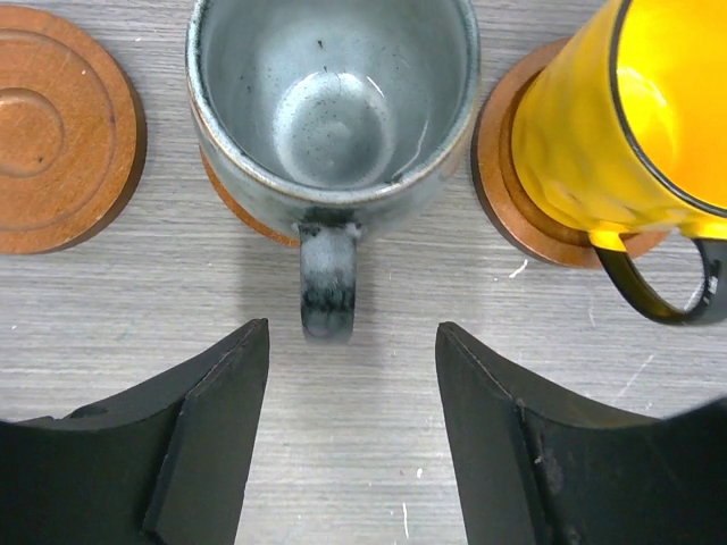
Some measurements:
Pixel (x=153, y=452) vs pixel (x=656, y=112), which is nearer the lens? Answer in a sentence. -> It's pixel (x=153, y=452).
Quick one: depth of pixel (x=422, y=194)? I need it in centimetres. Answer in a sentence. -> Its depth is about 13.1 cm.
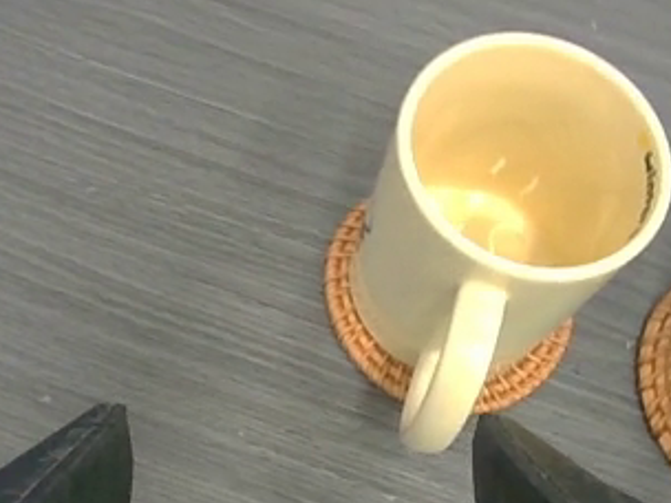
Quick one: depth of pixel (x=47, y=210)? I need it in centimetres. Answer in a sentence. -> Its depth is about 33.2 cm.
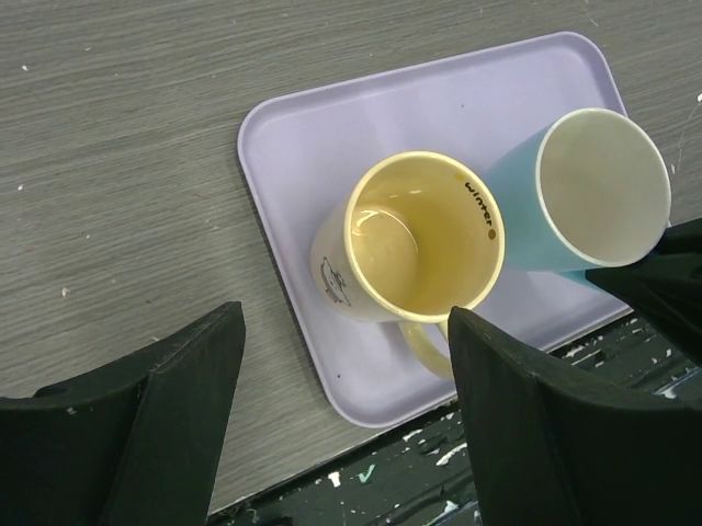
Quick one: depth of pixel (x=388, y=127)? I need it in centimetres. Answer in a sentence. -> Its depth is about 30.3 cm.
